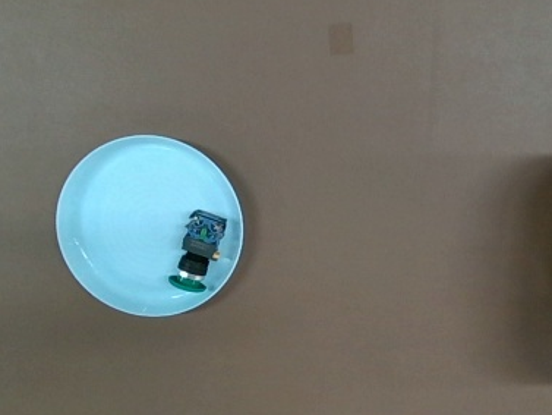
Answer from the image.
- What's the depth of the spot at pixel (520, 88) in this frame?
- It's roughly 21.9 in from the lens.
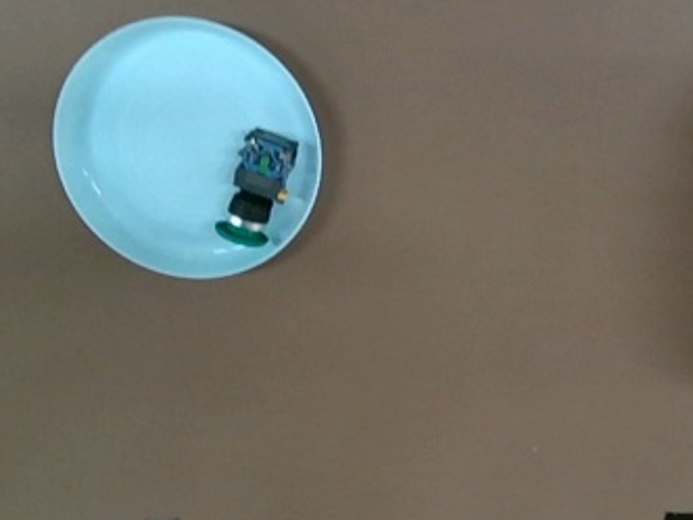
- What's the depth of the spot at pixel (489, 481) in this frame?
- It's roughly 26.2 in from the lens.
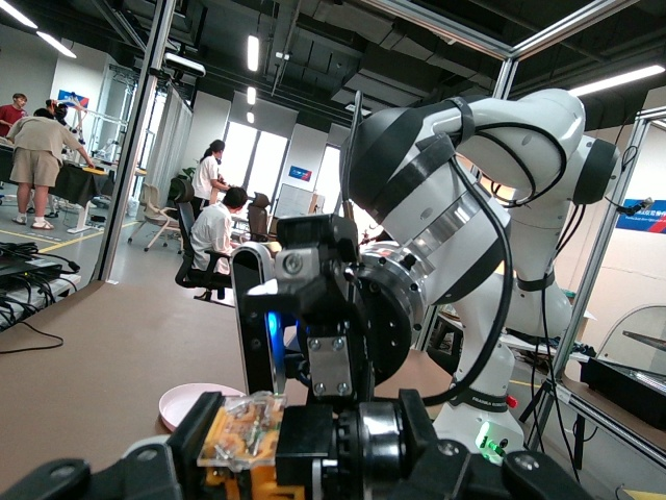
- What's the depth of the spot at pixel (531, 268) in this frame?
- It's roughly 24.2 in from the lens.
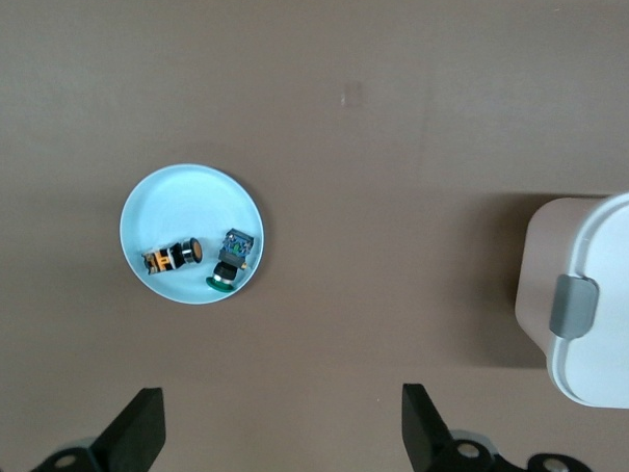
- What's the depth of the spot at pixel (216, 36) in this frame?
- It's roughly 19.0 in from the lens.
